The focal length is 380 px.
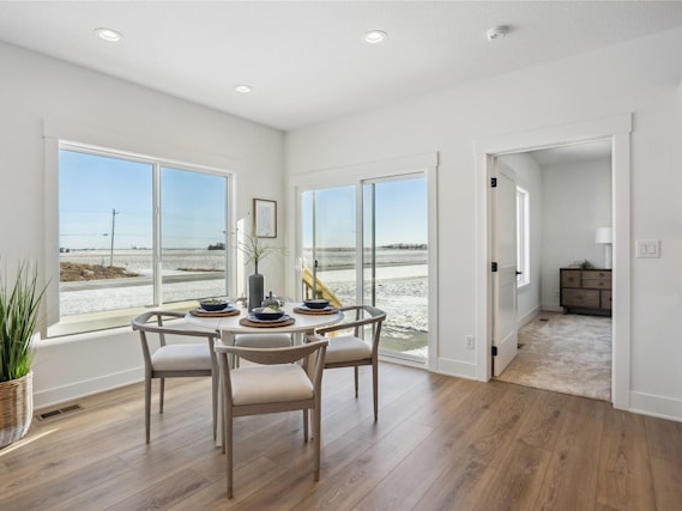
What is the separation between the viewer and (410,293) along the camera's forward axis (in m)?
3.99

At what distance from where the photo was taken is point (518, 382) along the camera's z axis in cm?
339

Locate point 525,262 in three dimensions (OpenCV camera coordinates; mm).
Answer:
(2973, 115, 6296)

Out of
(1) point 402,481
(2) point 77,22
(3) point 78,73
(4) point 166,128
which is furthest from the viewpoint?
(4) point 166,128

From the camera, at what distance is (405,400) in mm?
2976

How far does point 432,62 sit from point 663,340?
103 inches

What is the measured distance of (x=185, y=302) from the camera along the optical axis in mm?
3868

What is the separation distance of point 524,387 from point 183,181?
12.1ft

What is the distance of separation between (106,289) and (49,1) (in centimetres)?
212

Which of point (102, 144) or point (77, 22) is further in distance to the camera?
point (102, 144)

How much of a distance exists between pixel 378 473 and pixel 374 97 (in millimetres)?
3209

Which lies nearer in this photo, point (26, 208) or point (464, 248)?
point (26, 208)

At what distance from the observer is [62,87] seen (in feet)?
9.57

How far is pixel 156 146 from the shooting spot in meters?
3.50

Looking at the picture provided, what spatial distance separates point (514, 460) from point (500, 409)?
688 millimetres

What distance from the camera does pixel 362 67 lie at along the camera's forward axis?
3.13 meters

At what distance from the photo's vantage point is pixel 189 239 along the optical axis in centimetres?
390

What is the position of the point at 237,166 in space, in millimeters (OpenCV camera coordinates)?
(-1156, -993, 4248)

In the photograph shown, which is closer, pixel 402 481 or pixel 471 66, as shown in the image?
pixel 402 481

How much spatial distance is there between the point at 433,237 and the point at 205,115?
8.62 ft

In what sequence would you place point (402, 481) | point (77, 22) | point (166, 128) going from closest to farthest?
point (402, 481)
point (77, 22)
point (166, 128)

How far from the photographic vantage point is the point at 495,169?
347cm

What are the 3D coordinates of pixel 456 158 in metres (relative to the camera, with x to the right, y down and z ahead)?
(1.05, -0.89, 3.54)
